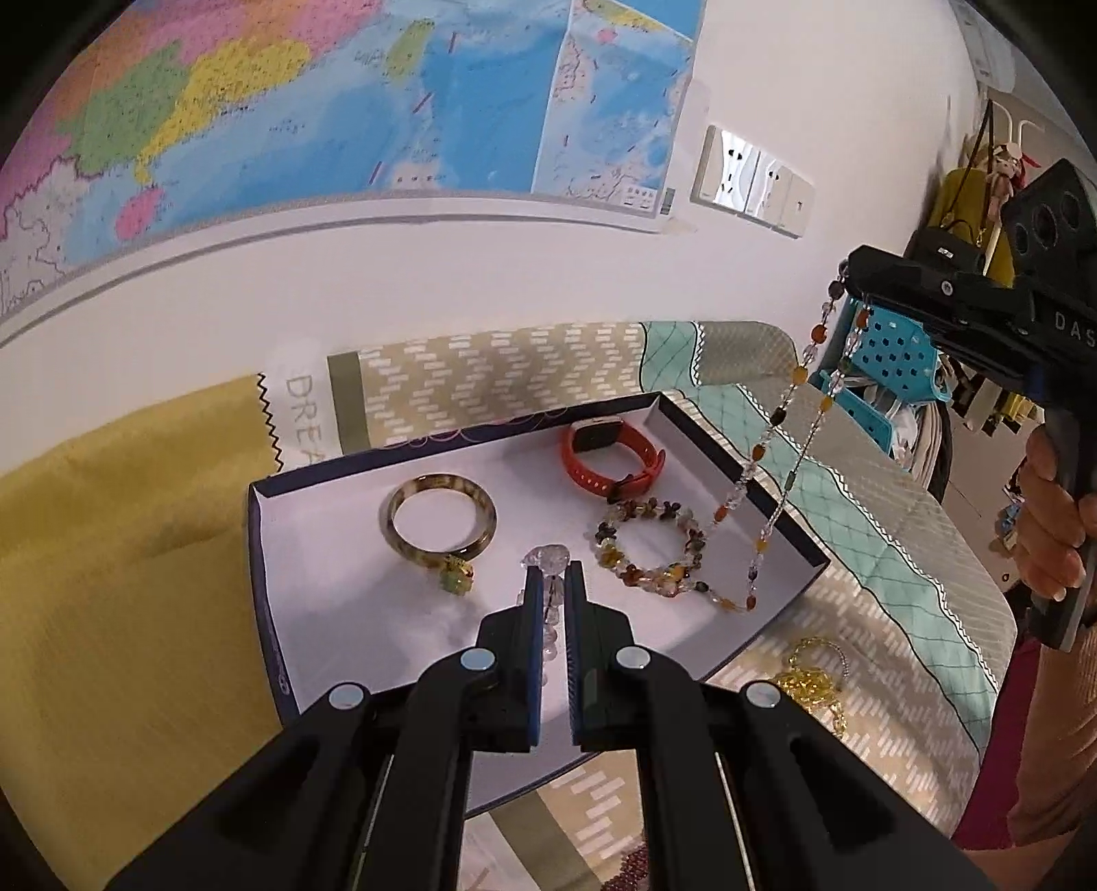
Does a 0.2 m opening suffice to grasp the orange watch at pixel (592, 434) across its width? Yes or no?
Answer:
Yes
